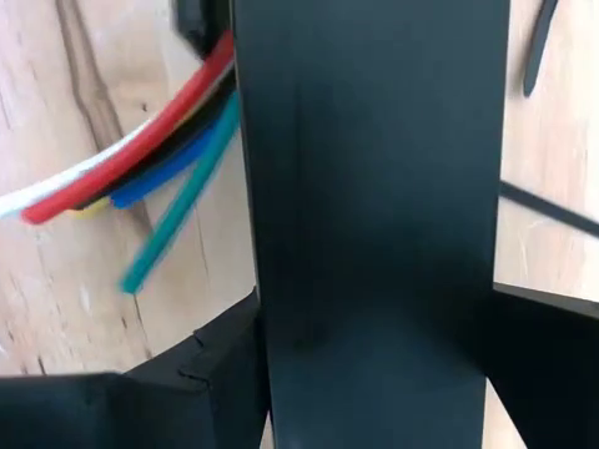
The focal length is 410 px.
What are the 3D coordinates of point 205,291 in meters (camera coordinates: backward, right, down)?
(-0.127, -0.029, 0.021)

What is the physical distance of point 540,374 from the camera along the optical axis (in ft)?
0.237

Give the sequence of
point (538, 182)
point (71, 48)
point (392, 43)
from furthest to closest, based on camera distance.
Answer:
point (538, 182) → point (71, 48) → point (392, 43)

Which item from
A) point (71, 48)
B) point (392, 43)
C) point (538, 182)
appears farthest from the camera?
point (538, 182)

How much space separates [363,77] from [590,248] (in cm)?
12.4

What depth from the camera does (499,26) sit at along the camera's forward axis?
0.066 meters

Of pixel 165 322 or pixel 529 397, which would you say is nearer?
pixel 529 397

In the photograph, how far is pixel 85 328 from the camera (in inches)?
4.95

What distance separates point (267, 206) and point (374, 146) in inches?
0.87

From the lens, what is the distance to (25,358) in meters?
0.126

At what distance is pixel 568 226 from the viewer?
13.6 cm

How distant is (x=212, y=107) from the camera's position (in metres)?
0.117

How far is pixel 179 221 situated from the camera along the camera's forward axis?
0.401 ft

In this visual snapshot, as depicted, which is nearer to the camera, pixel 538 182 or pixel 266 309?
pixel 266 309

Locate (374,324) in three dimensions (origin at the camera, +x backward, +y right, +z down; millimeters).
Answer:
(-81, 15, 20)

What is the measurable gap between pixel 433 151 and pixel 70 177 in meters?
0.098

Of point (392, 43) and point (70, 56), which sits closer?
point (392, 43)

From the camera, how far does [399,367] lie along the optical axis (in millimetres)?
83

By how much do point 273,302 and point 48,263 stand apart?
0.258 ft

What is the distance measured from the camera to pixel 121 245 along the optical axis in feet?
0.401

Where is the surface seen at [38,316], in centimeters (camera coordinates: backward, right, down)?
(-12.4, -7.6, 2.7)

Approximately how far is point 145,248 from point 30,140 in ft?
0.135
